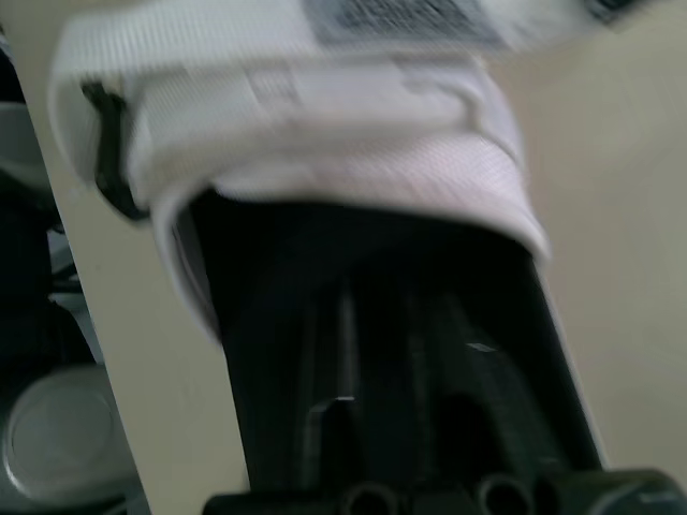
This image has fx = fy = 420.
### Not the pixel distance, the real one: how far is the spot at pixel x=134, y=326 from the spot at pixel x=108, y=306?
17 millimeters.

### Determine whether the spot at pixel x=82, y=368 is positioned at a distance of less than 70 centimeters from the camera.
Yes.

